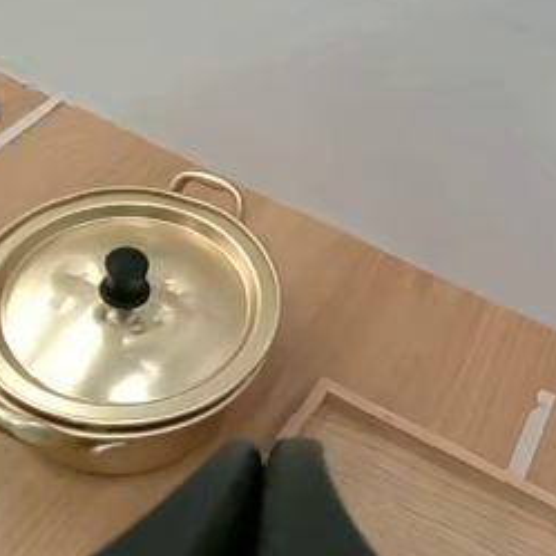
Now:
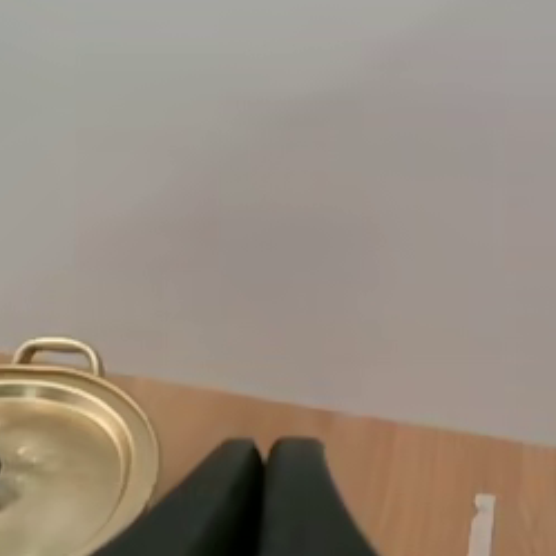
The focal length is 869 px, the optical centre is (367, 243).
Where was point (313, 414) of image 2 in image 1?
[415, 274]
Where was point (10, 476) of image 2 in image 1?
[157, 303]
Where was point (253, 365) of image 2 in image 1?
[374, 217]
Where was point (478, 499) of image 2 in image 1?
[541, 394]
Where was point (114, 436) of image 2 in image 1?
[245, 280]
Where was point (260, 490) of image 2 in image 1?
on the gripper
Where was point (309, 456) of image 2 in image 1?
on the gripper
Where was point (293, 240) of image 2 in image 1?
[437, 125]
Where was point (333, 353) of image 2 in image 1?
[448, 229]
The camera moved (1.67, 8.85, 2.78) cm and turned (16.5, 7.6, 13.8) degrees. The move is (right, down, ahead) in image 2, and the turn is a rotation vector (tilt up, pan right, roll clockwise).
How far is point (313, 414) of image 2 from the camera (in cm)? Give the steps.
Same point in image 1: (415, 274)
Lens distortion: small
Without the rotation = (415, 274) rotated by (-16.5, -7.6, -13.8) degrees = (337, 533)
Parallax in y = 533 − 414 = 119 px
Pixels from centre = 533 − 243 = 290 px
Depth = (focal length × move down − pixels from centre × move ahead) ÷ parallax = (869 × 8.85 − 290 × 2.78) ÷ 119 = (7690.65 − 806.2) ÷ 119 = 6884.45 ÷ 119 = 57.9 cm
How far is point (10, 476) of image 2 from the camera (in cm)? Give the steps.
Same point in image 1: (157, 303)
Lens distortion: small
Without the rotation = (157, 303) rotated by (-16.5, -7.6, -13.8) degrees = (65, 645)
Parallax in y = 645 − 476 = 169 px
Pixels from centre = 645 − 243 = 402 px
Depth = (focal length × move down − pixels from centre × move ahead) ÷ parallax = (869 × 8.85 − 402 × 2.78) ÷ 169 = (7690.65 − 1117.56) ÷ 169 = 6573.09 ÷ 169 = 38.9 cm
